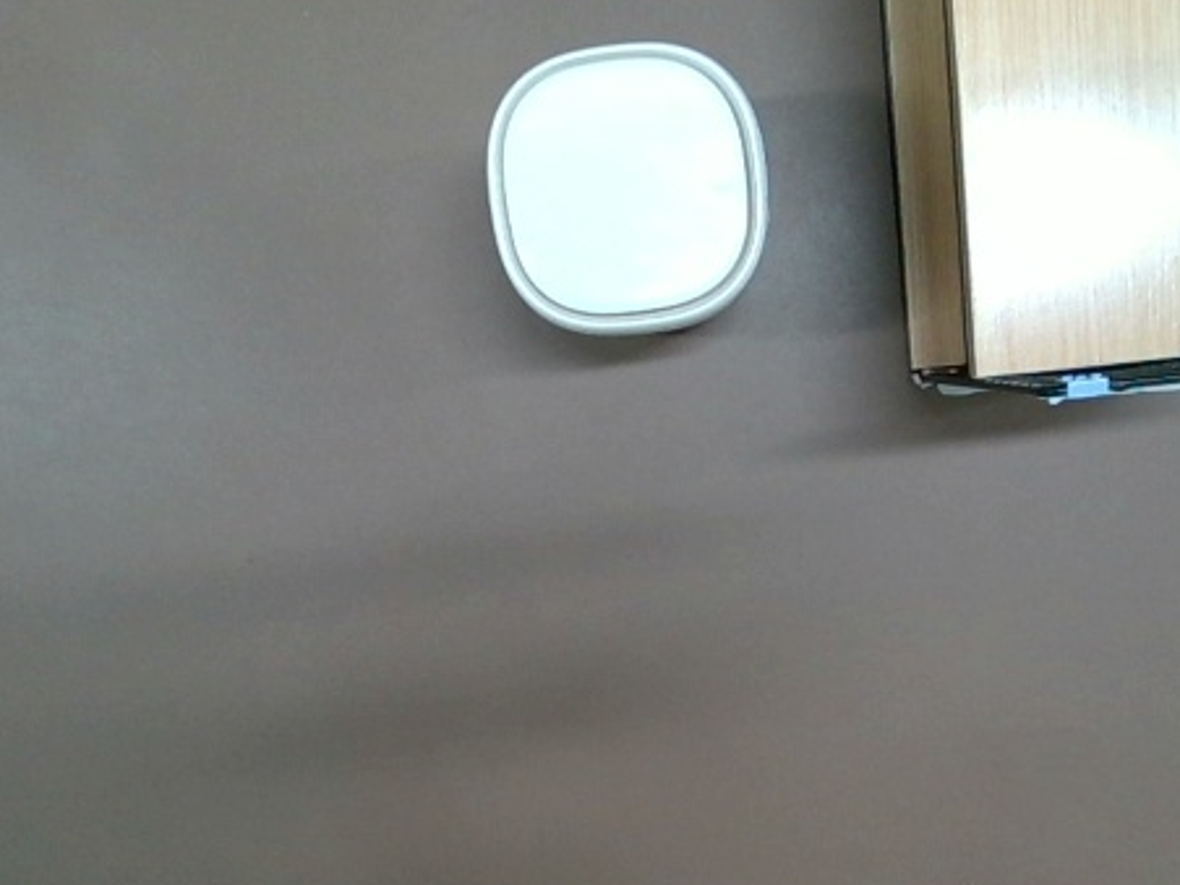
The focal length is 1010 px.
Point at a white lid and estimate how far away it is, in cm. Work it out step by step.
Position in the image: (625, 150)
Endpoints: (620, 45), (634, 332)
Size in pixels = √((634 − 620)² + (332 − 45)²) = 287 px
Real size ≈ 13.2 cm
Distance = focal length × real size / size in pixels = 1010 × 13.2 / 287 = 46.5 cm
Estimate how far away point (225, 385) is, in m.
0.633
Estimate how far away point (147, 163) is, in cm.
60.9
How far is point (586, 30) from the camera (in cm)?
59.2
